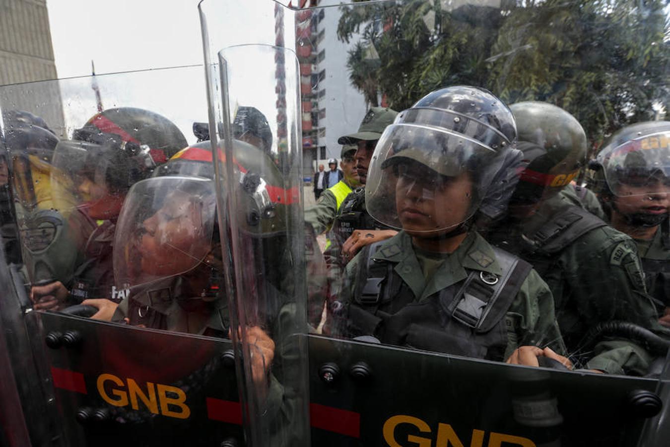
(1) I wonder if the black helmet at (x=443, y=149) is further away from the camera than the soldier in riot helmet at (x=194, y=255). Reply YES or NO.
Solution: NO
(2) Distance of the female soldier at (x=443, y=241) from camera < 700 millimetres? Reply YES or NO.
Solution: NO
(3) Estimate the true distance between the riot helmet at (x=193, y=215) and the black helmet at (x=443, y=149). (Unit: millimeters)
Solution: about 542 millimetres
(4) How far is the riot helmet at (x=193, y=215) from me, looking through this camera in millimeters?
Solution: about 1005 millimetres
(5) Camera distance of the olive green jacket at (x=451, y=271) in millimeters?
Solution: about 906 millimetres
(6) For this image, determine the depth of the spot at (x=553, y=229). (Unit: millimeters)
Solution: about 910 millimetres
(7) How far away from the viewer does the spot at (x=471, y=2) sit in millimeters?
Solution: about 746 millimetres
